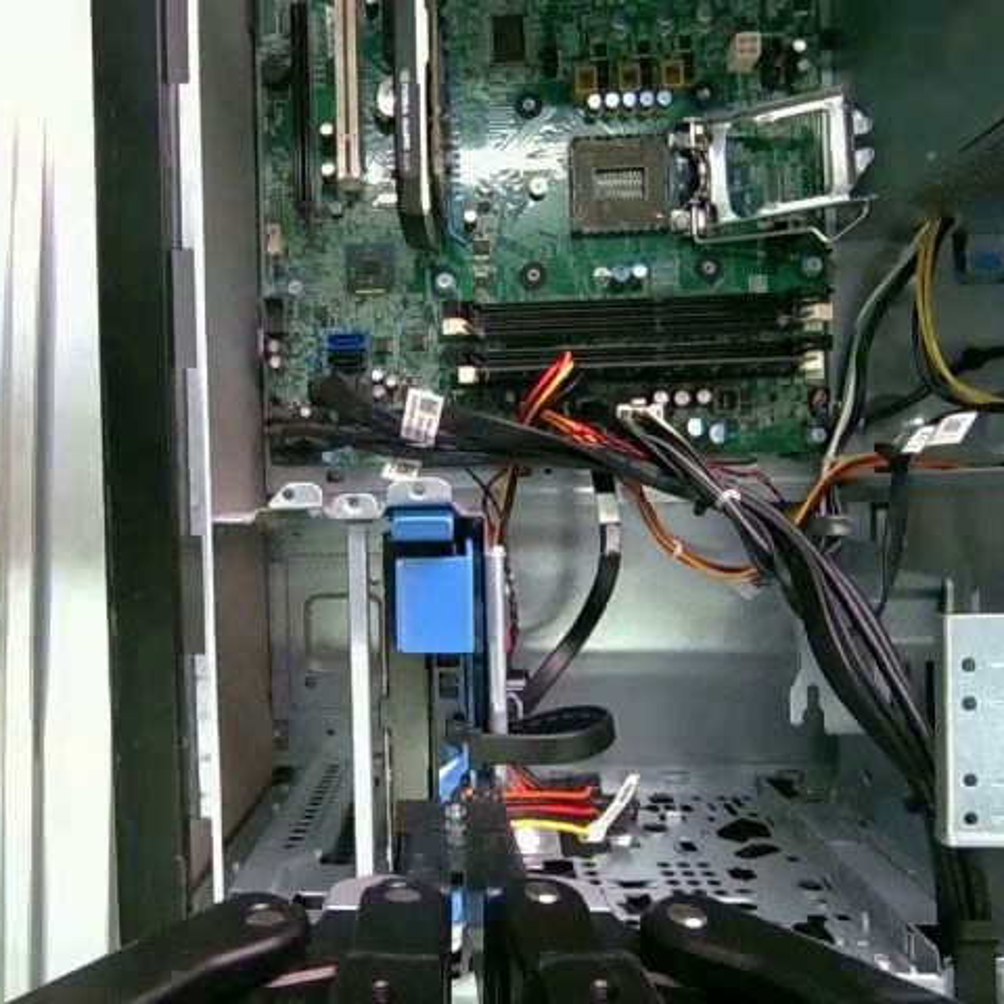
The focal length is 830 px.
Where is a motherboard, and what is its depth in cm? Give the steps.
Pixel: (511, 183)
Edges: (264, 227), (816, 227)
Apparent size = 816 − 264 = 552 px
Real size ≈ 23.2 cm
Distance from the camera = focal length × real size / apparent size = 830 × 23.2 / 552 = 34.9 cm
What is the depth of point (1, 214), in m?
0.398
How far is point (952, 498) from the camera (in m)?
0.263
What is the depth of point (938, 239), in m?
0.333
